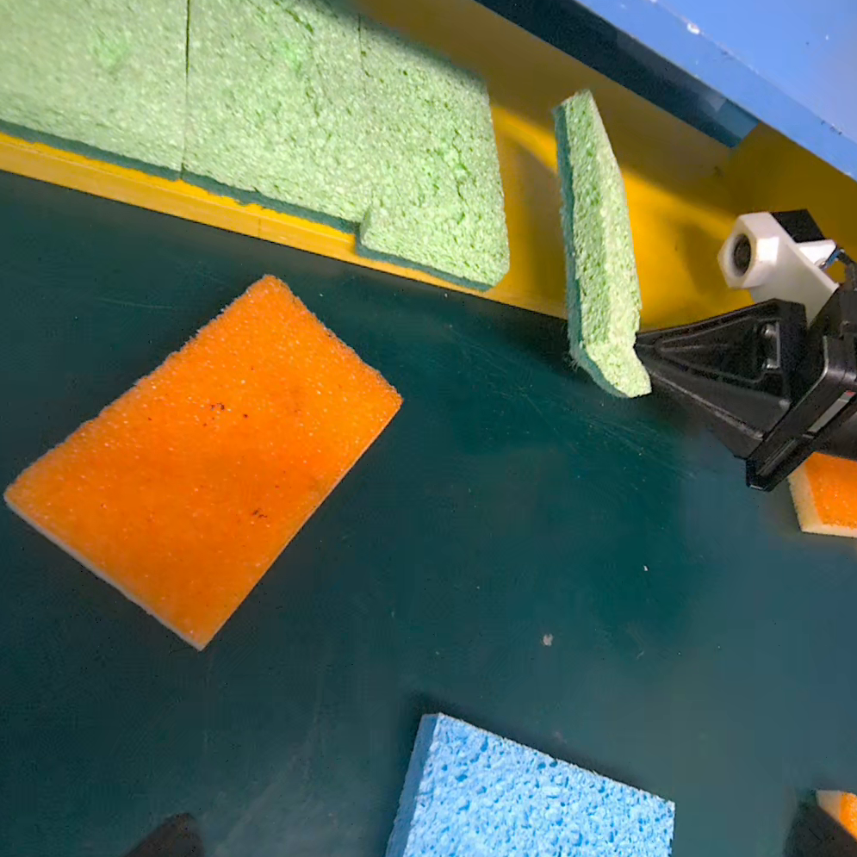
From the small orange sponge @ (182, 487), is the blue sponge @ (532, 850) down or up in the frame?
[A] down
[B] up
A
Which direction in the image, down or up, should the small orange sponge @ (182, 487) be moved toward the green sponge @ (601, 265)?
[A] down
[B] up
B
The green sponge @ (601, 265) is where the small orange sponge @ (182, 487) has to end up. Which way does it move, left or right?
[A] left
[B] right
B
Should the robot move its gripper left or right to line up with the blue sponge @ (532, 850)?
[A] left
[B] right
B
